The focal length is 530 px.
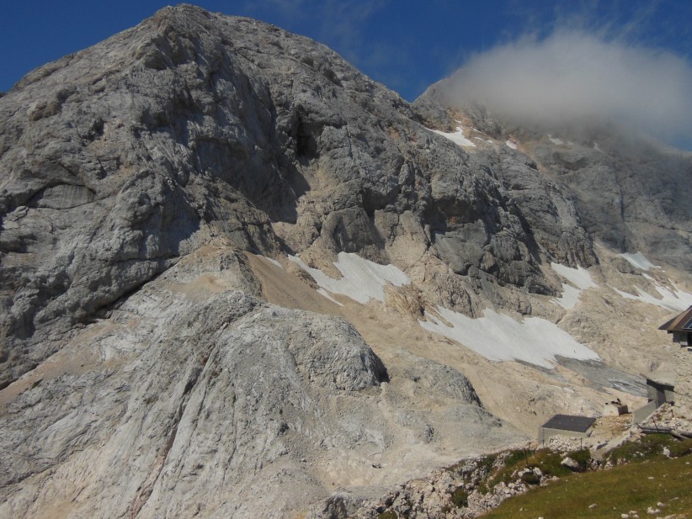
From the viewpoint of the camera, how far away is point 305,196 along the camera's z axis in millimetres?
63171

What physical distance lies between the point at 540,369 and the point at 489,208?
3326 cm

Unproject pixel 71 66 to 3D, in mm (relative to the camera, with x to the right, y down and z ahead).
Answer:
(-28782, -20286, 55026)

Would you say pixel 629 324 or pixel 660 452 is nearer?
pixel 660 452

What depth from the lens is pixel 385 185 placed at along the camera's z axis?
68877mm

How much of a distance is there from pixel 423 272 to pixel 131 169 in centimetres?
3424

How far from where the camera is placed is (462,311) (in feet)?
198

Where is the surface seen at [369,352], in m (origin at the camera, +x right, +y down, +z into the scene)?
(1.32, 5.33, 30.32)

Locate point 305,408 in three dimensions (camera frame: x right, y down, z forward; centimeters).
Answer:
(-199, 728, 2595)

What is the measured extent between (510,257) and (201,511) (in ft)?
203

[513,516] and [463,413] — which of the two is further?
[463,413]

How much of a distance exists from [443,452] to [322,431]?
5.62 m

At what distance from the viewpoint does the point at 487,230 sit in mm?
76360

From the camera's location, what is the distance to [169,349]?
31067 millimetres

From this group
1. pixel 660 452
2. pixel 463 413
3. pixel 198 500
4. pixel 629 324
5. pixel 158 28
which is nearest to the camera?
pixel 660 452

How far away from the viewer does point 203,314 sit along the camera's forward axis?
106ft

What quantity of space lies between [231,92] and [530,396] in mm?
42835

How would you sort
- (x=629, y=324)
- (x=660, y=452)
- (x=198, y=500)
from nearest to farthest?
(x=660, y=452) → (x=198, y=500) → (x=629, y=324)

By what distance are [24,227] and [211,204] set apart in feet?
48.6

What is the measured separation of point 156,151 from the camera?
151ft

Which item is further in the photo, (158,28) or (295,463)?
(158,28)

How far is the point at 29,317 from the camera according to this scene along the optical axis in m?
35.4

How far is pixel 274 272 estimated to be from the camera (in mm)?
43689
